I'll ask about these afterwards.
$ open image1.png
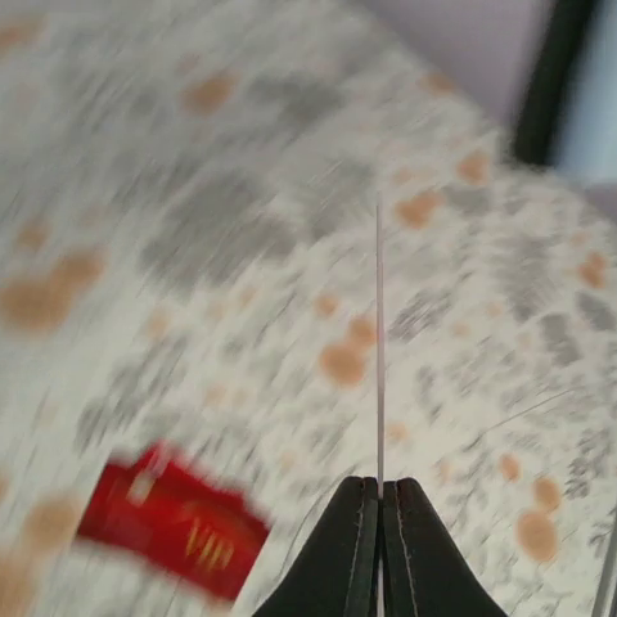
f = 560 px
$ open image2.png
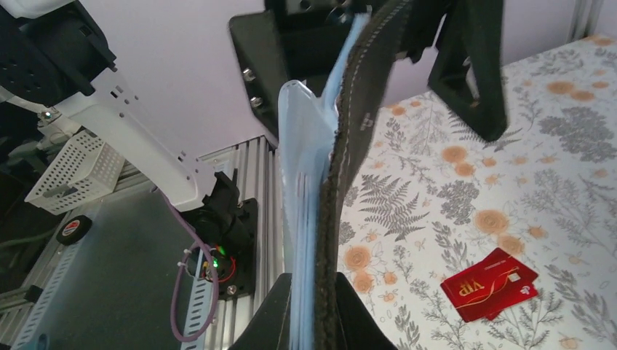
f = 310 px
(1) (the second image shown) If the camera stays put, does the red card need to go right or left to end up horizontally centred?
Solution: Left
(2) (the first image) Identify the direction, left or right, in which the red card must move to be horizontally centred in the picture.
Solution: Right
